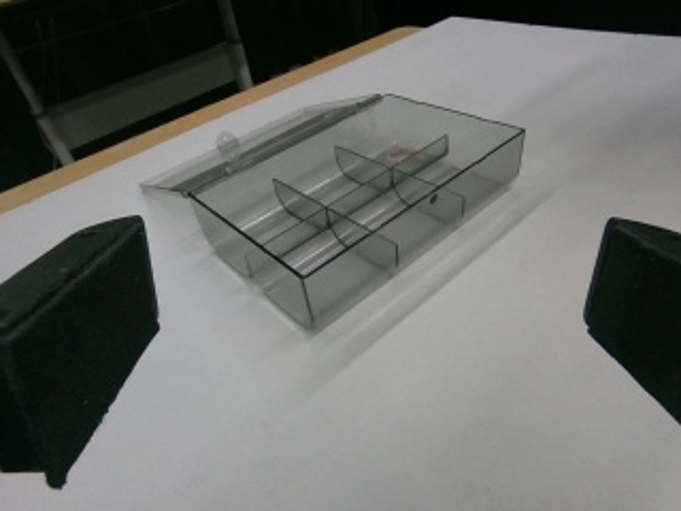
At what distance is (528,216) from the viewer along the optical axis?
302 mm

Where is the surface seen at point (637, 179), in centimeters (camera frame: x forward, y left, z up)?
(31.6, -20.3, 5.2)

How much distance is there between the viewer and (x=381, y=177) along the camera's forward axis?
33.0 centimetres

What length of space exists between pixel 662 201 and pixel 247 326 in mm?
271

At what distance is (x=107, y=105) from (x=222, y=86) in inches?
12.76

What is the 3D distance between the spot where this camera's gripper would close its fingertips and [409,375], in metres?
0.125

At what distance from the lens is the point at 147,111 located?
1329mm

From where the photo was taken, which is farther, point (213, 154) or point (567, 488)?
point (213, 154)

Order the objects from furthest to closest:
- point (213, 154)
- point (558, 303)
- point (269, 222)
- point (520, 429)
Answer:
point (213, 154) > point (269, 222) > point (558, 303) > point (520, 429)

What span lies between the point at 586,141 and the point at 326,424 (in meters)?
0.302

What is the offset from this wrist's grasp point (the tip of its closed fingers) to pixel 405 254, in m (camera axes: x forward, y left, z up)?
(0.159, -0.029, 0.003)

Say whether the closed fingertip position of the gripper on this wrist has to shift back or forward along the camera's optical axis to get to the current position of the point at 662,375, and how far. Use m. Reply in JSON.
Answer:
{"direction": "back", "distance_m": 0.034}

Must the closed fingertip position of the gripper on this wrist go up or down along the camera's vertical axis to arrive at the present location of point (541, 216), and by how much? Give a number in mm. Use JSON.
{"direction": "up", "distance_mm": 28}

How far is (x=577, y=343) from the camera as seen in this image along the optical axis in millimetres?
221

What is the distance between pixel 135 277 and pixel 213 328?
0.619 ft

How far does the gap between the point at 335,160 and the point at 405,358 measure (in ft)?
0.611

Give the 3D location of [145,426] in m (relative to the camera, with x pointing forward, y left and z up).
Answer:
(0.219, 0.093, -0.082)

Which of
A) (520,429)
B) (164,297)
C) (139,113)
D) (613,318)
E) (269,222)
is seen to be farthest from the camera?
(139,113)

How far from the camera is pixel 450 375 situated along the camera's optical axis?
21.8cm

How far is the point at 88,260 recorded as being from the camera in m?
0.072

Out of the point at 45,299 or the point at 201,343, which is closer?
the point at 45,299

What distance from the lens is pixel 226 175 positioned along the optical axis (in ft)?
1.008

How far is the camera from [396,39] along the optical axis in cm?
69.1

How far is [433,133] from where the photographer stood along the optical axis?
13.87 inches

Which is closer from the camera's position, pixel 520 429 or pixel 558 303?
pixel 520 429

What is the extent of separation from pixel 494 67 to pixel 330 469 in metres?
0.479

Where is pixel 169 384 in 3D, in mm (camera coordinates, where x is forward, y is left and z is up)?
(238, 89, -67)
